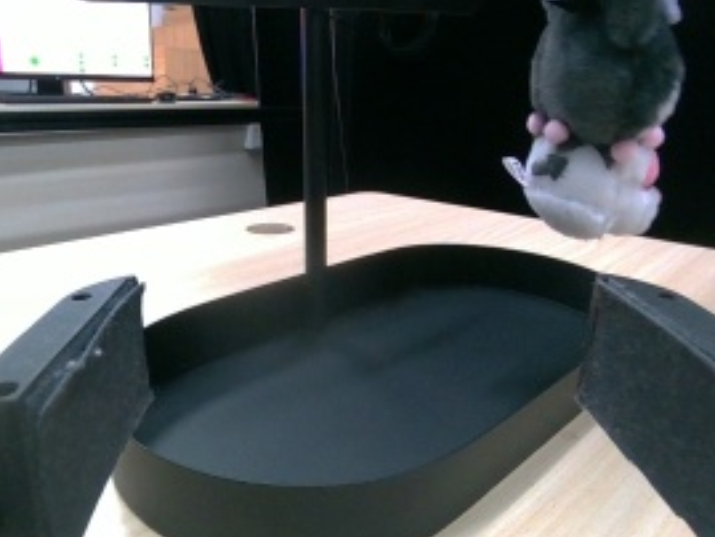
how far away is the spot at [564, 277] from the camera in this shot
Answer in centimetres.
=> About 38.0 cm
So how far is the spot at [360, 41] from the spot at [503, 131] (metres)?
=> About 0.422 m
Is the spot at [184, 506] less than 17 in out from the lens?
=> Yes
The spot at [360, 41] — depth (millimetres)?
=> About 1253 mm
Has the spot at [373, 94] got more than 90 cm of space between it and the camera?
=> Yes
